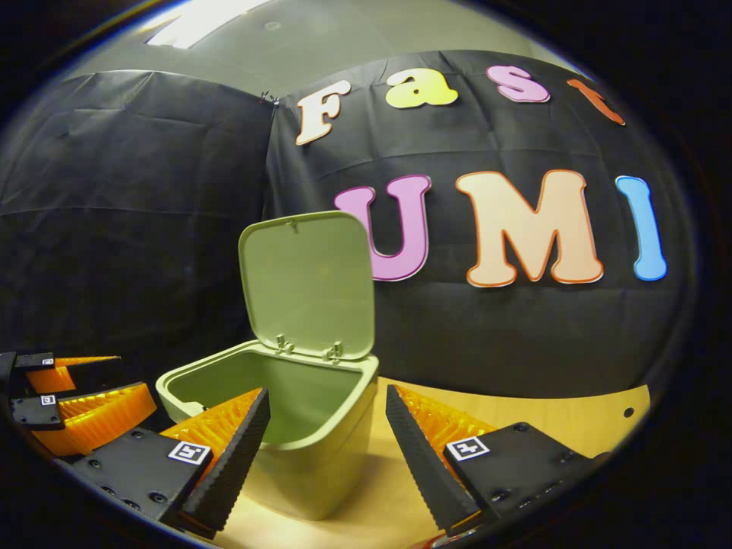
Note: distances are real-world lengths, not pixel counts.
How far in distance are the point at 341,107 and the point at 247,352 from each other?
0.975 m

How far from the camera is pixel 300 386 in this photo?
34.5 centimetres

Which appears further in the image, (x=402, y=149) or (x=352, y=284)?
(x=402, y=149)

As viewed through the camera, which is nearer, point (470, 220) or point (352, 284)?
point (352, 284)

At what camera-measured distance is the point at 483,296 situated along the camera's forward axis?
560mm

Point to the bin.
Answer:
[313, 466]

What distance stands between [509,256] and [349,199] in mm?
511

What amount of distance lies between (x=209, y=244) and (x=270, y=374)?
23.52 inches

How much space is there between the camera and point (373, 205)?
704mm

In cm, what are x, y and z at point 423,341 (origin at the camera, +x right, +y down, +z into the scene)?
(16.7, 20.9, 64.6)

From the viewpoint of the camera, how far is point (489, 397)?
530mm

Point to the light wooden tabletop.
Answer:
(564, 428)

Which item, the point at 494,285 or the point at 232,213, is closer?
the point at 494,285

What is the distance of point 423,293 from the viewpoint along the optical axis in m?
0.641

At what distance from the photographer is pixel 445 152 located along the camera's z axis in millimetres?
579

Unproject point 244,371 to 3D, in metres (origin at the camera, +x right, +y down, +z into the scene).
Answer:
(-0.191, 0.179, 0.325)

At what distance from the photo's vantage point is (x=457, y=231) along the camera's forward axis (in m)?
0.588

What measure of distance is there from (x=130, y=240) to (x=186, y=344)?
463 millimetres

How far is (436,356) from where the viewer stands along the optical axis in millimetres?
627
